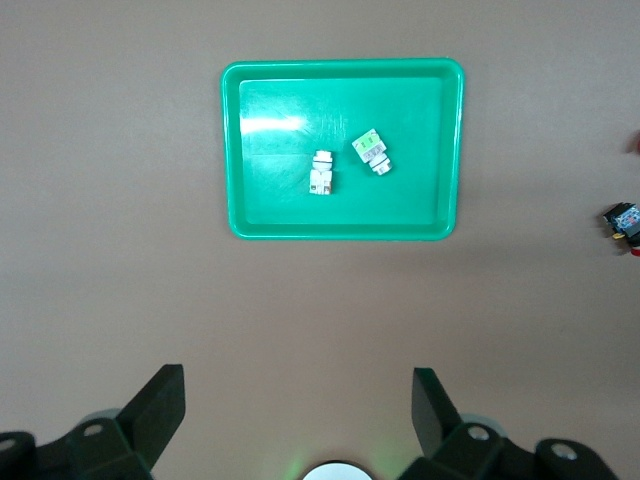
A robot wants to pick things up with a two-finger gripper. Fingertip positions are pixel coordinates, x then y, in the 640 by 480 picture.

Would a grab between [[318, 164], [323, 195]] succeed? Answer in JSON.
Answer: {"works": false, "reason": "finger_hits_object"}

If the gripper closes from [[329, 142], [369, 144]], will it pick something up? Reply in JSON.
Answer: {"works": false, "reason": "misses"}

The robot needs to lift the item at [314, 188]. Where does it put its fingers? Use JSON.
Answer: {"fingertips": [[305, 171], [337, 172]]}

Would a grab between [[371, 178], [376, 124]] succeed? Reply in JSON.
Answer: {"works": true}

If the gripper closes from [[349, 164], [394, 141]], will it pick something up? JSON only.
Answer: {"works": true}

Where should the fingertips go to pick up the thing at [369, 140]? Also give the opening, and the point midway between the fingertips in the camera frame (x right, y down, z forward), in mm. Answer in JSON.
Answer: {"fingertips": [[356, 164], [389, 142]], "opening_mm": 57, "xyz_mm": [73, -133, 569]}

